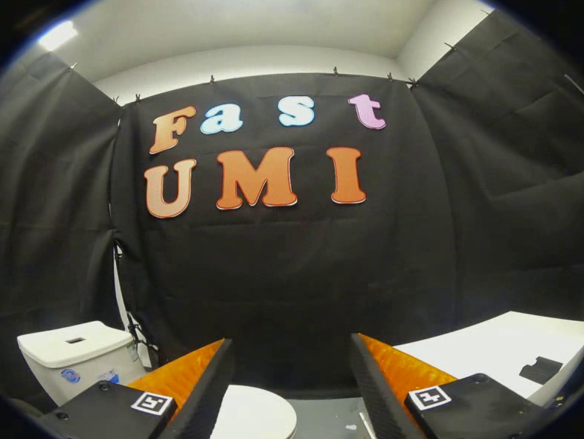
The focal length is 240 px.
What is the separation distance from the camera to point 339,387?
106.2 cm

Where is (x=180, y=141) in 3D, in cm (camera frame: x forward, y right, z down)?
(131.7, -67.4, -56.5)

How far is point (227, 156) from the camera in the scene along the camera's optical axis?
49.02 inches

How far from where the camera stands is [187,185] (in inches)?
49.09

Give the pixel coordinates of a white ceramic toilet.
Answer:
(248, 431)

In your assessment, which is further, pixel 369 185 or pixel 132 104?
pixel 132 104

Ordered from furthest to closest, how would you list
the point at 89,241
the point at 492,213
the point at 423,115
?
1. the point at 423,115
2. the point at 89,241
3. the point at 492,213

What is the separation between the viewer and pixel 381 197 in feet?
3.829

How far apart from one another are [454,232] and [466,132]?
2.203 feet

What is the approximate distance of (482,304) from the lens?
925 millimetres

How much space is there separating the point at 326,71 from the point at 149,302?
2127mm

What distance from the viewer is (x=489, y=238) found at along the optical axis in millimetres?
936

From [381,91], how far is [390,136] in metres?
0.437

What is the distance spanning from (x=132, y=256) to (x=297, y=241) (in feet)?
3.427

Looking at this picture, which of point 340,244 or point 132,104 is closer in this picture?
point 340,244

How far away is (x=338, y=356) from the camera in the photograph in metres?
1.079

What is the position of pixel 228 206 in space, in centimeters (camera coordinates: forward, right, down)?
(120.3, -31.8, -8.2)

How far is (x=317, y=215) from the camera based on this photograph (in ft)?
3.845
